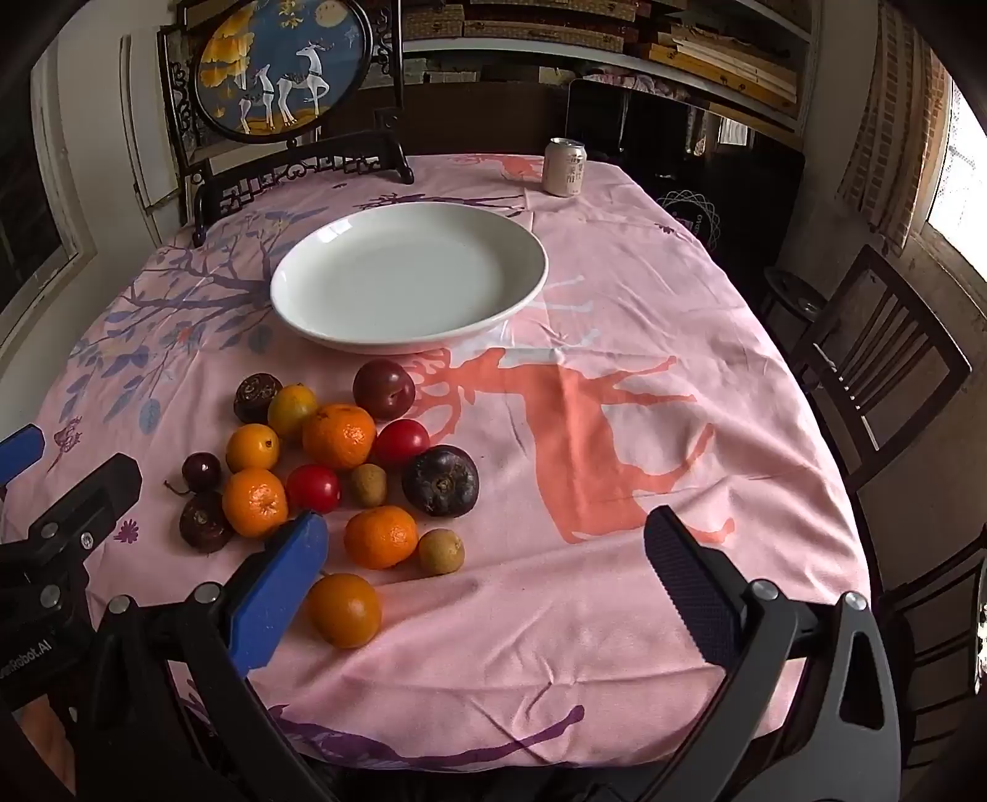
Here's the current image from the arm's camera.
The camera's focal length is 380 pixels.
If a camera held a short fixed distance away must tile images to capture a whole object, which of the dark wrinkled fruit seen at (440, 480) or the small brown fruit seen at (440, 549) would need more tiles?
the dark wrinkled fruit

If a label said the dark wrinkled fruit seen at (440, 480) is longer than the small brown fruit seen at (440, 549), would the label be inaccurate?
no

